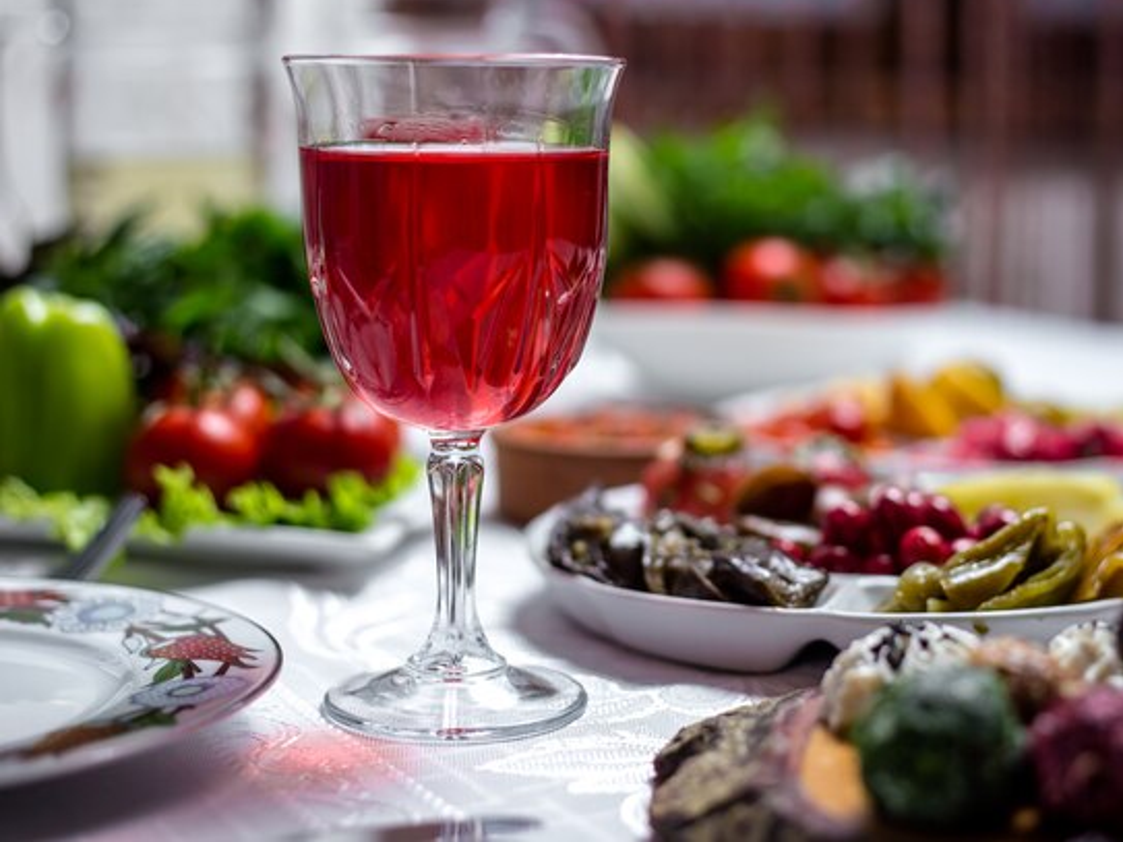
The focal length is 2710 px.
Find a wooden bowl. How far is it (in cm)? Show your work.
Location: (578, 454)
Edges: (499, 480), (697, 412)
Apparent size = sqrt((697 - 499)^2 + (480 - 412)^2) = 209 px
Real size ≈ 8.5 cm
Distance from the camera = focal length * real size / apparent size = 2710 * 8.5 / 209 = 110.2 cm
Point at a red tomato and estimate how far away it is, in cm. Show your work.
Location: (327, 445)
Edges: (261, 458), (398, 433)
Apparent size = sqrt((398 - 261)^2 + (458 - 433)^2) = 139 px
Real size ≈ 5.4 cm
Distance from the camera = focal length * real size / apparent size = 2710 * 5.4 / 139 = 105.3 cm
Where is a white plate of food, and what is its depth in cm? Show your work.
Location: (762, 623)
Edges: (555, 598), (1113, 619)
Apparent size = sqrt((1113 - 555)^2 + (619 - 598)^2) = 558 px
Real size ≈ 17.5 cm
Distance from the camera = focal length * real size / apparent size = 2710 * 17.5 / 558 = 85.0 cm
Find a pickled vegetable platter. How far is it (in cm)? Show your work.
Location: (739, 611)
Edges: (540, 567), (1111, 617)
Apparent size = sqrt((1111 - 540)^2 + (617 - 567)^2) = 573 px
Real size ≈ 18.1 cm
Distance from the camera = focal length * real size / apparent size = 2710 * 18.1 / 573 = 85.6 cm
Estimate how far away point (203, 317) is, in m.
1.20
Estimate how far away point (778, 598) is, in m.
0.84
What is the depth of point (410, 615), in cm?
93.7
